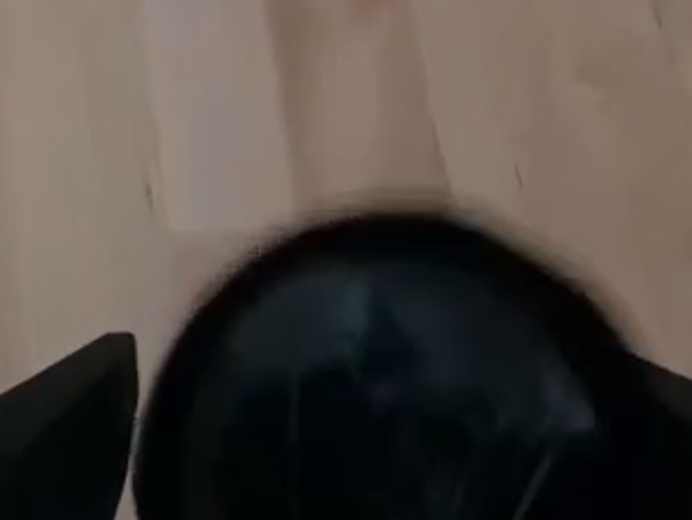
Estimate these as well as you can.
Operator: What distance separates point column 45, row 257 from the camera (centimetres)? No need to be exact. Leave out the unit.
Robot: 23
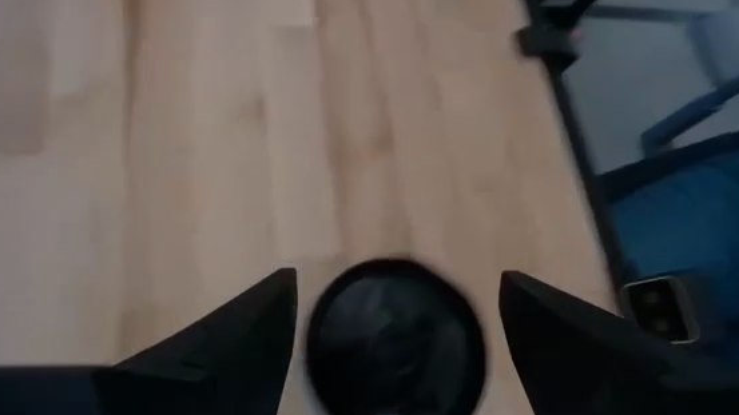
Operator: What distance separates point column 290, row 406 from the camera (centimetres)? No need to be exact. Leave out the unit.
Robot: 25
